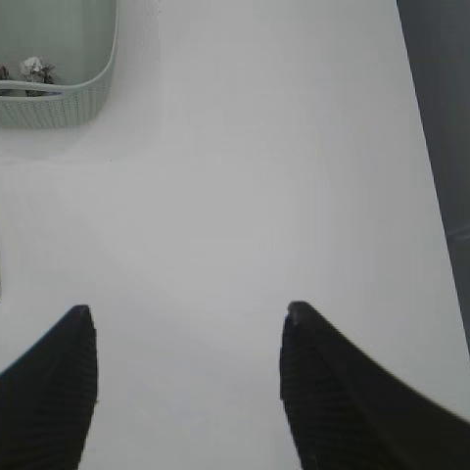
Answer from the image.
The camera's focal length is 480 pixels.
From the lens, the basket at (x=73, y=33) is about 47.1 centimetres away.
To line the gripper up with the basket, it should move 10.3 centimetres left and 4.0 centimetres up.
